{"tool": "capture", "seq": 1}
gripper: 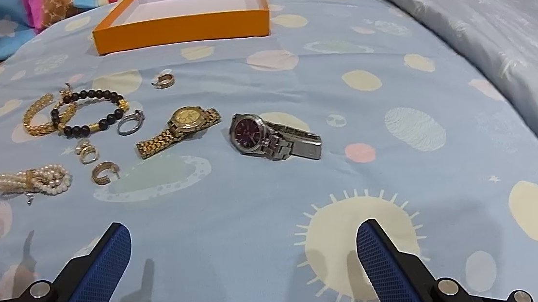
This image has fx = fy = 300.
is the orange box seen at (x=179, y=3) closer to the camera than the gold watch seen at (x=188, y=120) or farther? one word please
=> farther
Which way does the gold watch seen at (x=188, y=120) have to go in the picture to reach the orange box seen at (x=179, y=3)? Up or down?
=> up
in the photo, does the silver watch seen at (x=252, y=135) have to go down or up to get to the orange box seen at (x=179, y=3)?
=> up
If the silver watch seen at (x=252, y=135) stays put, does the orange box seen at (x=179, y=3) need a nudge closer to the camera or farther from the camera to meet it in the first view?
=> closer
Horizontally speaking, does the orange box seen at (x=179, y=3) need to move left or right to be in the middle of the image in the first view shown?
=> right
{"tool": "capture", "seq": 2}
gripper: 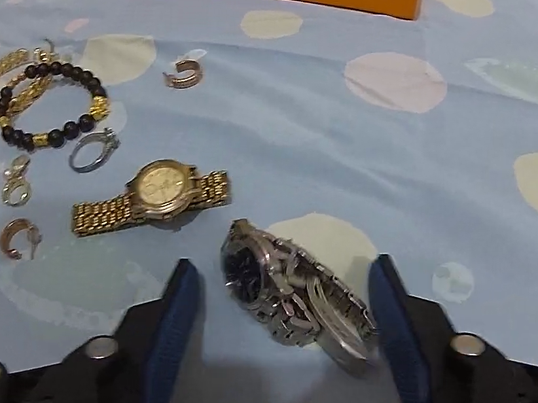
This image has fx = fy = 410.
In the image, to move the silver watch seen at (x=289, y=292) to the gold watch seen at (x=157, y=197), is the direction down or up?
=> up
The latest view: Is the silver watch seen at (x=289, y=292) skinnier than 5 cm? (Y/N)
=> Y
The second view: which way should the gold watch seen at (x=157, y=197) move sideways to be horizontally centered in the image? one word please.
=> right
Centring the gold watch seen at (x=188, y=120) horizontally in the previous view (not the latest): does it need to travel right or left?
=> right
